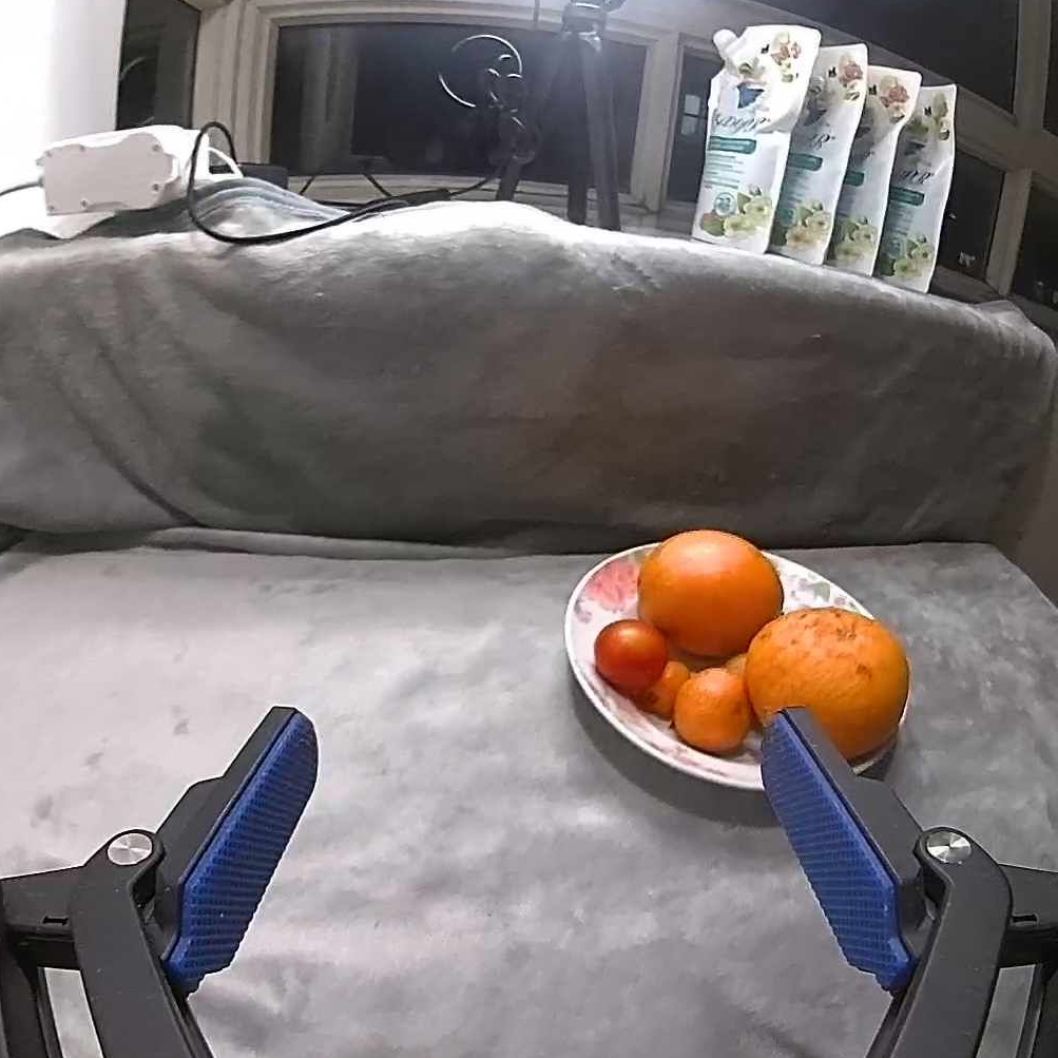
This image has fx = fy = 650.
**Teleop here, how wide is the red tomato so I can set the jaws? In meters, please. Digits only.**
0.03

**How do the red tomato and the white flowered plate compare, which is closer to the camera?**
red tomato

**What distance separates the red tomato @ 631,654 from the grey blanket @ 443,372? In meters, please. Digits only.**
0.18

